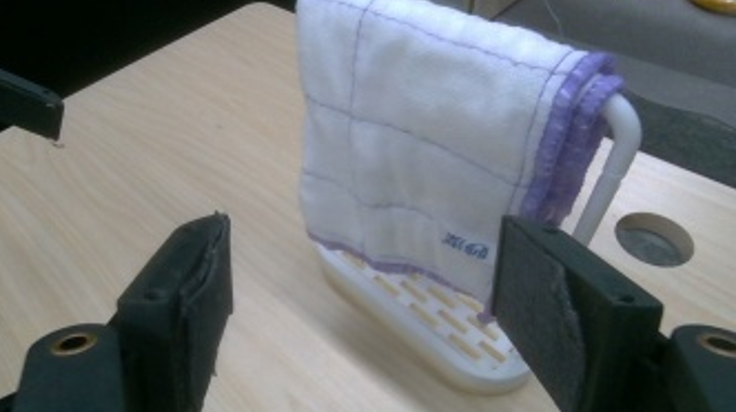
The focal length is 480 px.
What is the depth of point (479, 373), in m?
0.27
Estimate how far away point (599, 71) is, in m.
0.16
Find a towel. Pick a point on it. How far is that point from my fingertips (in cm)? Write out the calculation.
Where the fingertips would meet: at (356, 242), depth ≈ 11.2 cm
Towel: at (415, 138), depth ≈ 20.3 cm
Ahead = object depth - fingertip depth = 20.3 - 11.2 = 9.1 cm
Right of the fingertips ≈ 3.2 cm
Down from the fingertips ≈ -3.9 cm
Total distance = √(ahead² + right² + down²) = √(9.1² + 3.2² + (-3.9)²) = 10.4 cm
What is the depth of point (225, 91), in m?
0.52
